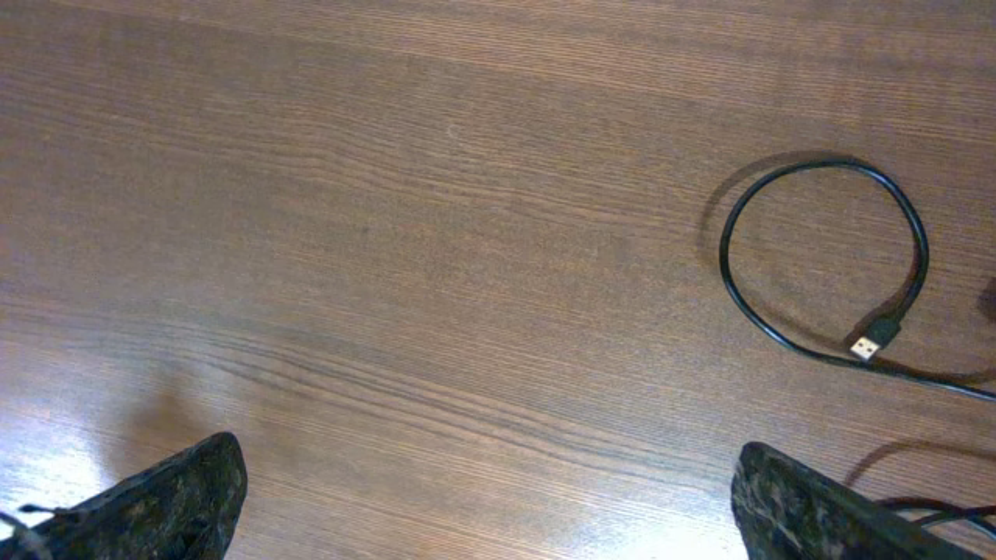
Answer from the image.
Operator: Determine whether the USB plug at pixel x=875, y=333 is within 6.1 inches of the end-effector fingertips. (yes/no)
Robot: No.
